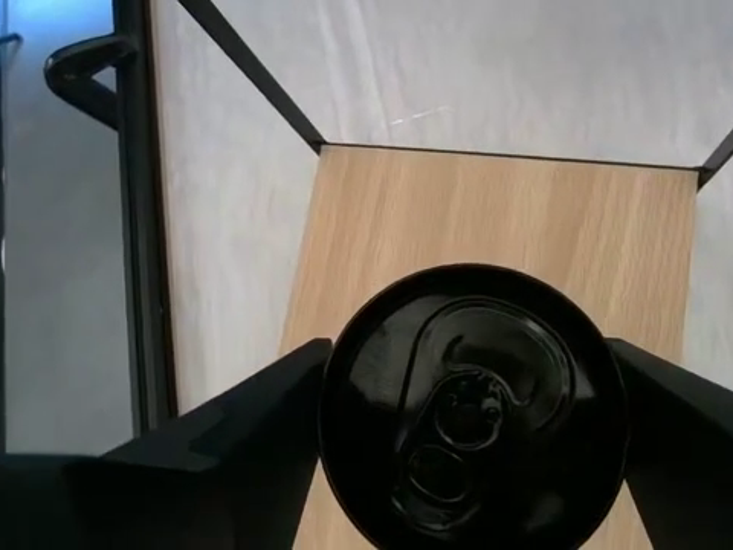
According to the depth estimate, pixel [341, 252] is eleven inches from the camera.
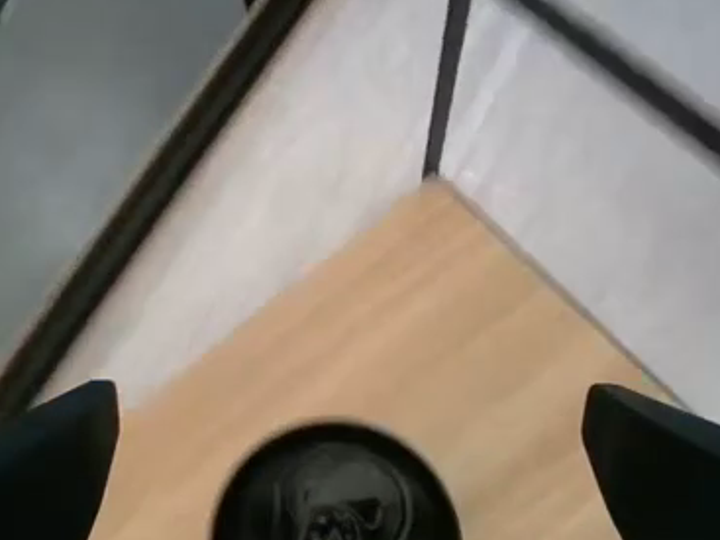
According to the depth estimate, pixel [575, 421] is twelve inches from the camera.
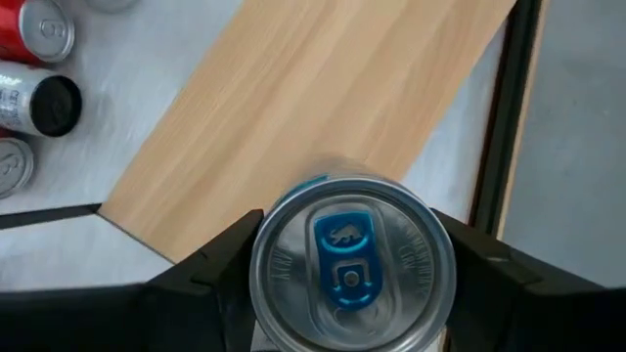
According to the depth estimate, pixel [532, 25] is thirteen inches from the camera.
